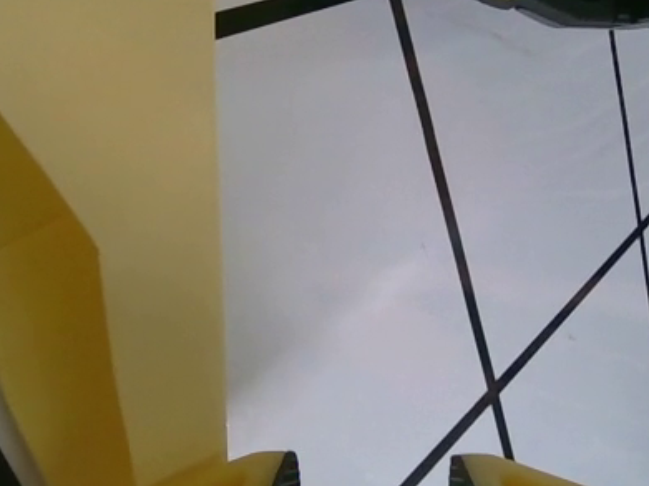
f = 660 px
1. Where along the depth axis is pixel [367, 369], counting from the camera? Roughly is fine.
13 cm.
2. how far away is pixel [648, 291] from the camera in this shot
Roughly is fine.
23 cm.
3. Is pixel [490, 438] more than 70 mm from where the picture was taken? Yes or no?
yes
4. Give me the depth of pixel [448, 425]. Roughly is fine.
Pixel [448, 425] sits about 15 cm away.
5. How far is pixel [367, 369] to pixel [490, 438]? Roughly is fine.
Best guess: 5 cm.
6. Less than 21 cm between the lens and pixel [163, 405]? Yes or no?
yes
